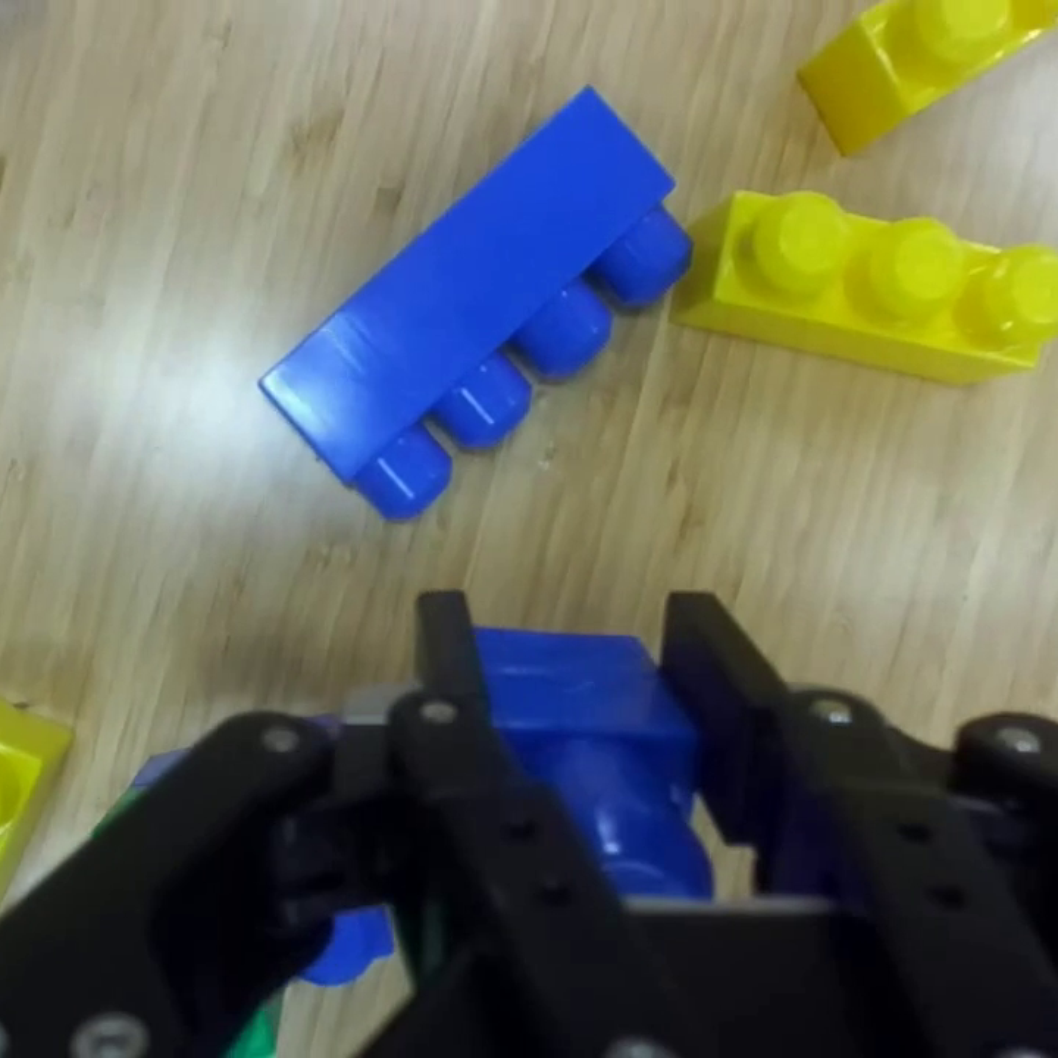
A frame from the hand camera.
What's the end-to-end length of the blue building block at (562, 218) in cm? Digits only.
12.6
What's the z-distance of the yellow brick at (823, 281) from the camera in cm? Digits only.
28.4
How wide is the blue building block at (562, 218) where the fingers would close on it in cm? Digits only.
5.6
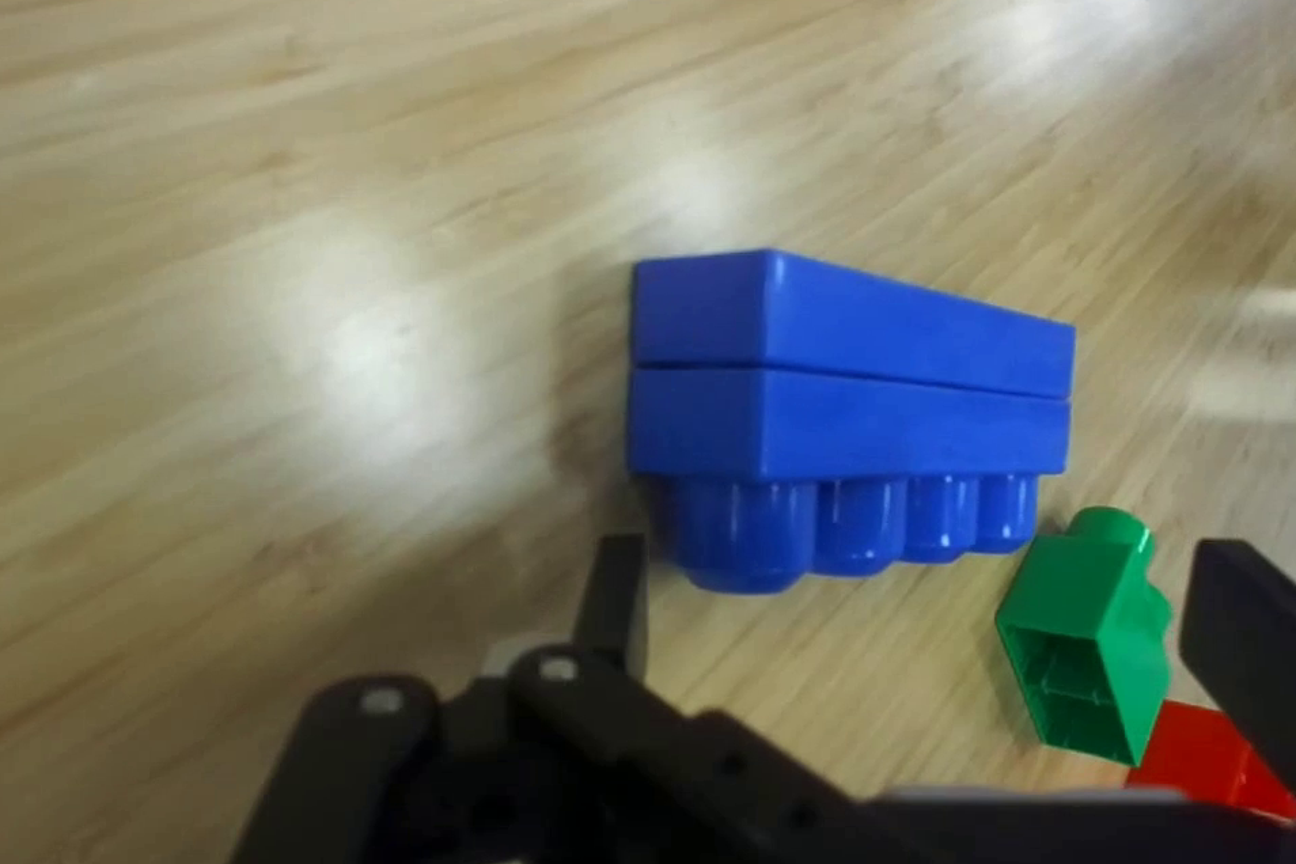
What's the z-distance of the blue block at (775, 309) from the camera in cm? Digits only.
16.9
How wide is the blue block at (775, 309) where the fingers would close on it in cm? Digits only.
1.9
